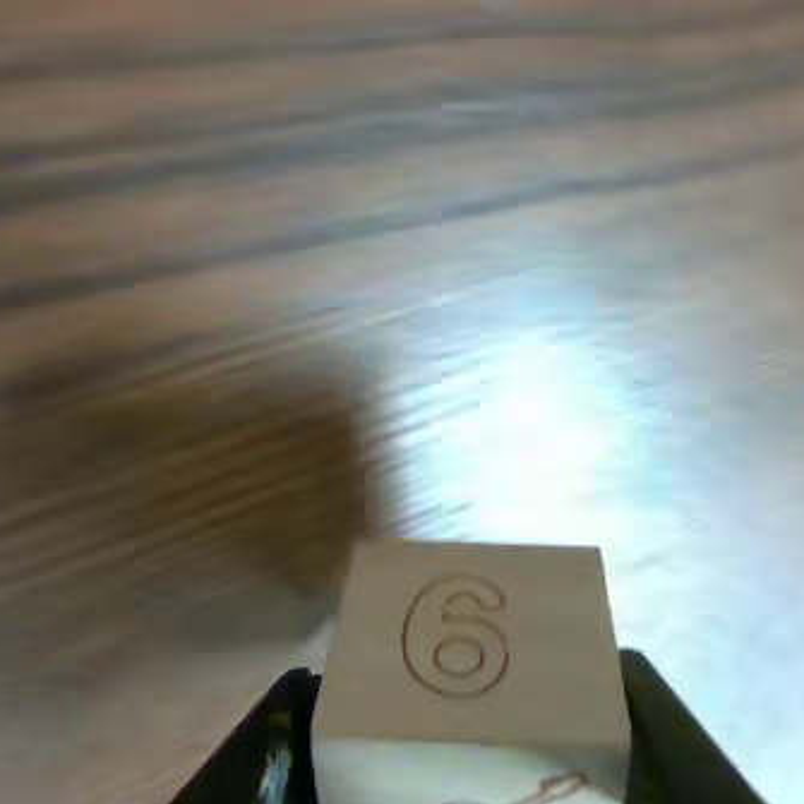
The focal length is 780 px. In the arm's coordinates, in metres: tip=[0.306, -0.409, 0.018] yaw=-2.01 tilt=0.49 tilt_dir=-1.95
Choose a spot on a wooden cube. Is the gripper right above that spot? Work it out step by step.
Wooden cube: at (466, 661)
Going straight down, the gripper lands at: (354, 597)
Error right in the picture ≈ -0.004 m
Error up in the picture ≈ 0.020 m (measured in the arm's xy plane; from this camera angle, the point appears below the landing spot)
Picture right, in the arm's axes = (cos(yaw), sin(yaw)) = (cos(-2.01), sin(-2.01)) = (-0.425, -0.905)
Picture up, in the arm's axes = (-sin(yaw), cos(yaw)) = (0.905, -0.425)
Move = error right × picture right + error up × picture up = -0.004 × (-0.425, -0.905) + 0.020 × (0.905, -0.425) = (0.020, -0.005) m
Target = tip + move = (0.306, -0.409) + (0.020, -0.005) = (0.326, -0.414) m
Length of the move = √(0.020² + (-0.005)²) = 0.021 m
Lined up (within 0.02 m)? 0.021 ≥ 0.02, so no
